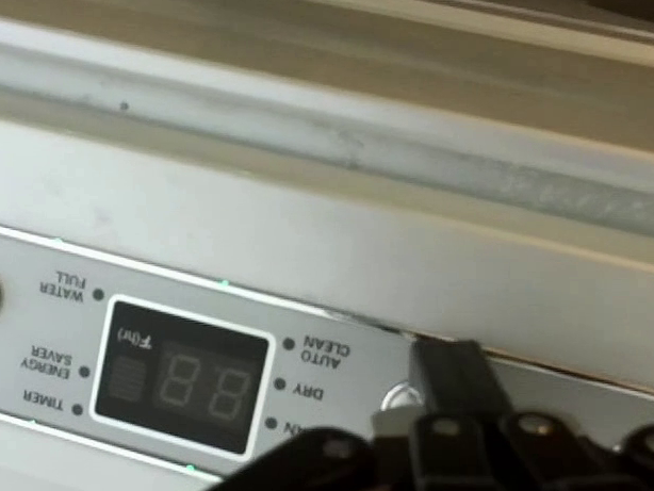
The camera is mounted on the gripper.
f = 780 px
How wide does the dark display measure? Round it. 4 centimetres
camera to the dark display distance pls
Round it. 19 centimetres
